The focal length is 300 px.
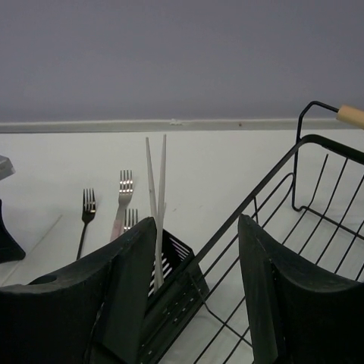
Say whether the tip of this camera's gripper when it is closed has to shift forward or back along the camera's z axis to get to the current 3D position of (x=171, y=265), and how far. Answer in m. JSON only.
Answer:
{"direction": "forward", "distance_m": 0.222}

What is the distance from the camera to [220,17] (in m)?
0.478

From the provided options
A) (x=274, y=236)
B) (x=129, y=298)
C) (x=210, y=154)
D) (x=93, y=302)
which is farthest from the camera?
(x=210, y=154)

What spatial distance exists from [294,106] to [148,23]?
31.6cm

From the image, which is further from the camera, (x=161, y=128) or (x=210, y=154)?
(x=161, y=128)

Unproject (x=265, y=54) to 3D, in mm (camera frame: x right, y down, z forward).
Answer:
(147, -224, 514)

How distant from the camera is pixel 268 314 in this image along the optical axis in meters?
0.075

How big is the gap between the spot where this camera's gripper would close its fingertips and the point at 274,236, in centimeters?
34.2

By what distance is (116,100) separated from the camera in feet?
2.167

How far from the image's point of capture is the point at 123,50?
0.559 m

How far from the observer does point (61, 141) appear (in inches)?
26.63

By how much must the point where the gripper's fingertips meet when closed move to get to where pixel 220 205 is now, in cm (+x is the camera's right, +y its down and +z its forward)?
(6.0, 2.0, 35.9)

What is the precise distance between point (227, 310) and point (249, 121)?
1.273 ft

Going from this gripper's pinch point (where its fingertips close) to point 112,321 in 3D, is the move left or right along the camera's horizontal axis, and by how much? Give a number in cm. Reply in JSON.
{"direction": "left", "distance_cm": 2.6}

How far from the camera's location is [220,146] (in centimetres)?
59.0

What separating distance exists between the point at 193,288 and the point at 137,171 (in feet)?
1.023

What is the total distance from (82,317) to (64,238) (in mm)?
499

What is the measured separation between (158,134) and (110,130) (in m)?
0.118

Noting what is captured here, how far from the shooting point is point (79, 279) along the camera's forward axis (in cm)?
7.6

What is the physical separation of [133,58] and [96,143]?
19.2cm

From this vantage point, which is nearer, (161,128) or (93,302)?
(93,302)

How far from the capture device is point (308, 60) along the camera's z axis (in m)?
0.508

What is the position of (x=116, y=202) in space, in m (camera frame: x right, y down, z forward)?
(-0.117, 0.036, 0.551)

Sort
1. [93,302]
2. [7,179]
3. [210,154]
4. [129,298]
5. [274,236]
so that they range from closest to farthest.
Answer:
1. [93,302]
2. [129,298]
3. [274,236]
4. [210,154]
5. [7,179]

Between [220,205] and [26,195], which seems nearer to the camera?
[220,205]

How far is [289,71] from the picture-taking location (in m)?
0.532

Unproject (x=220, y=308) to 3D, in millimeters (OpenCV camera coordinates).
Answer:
(54, 173, 406)
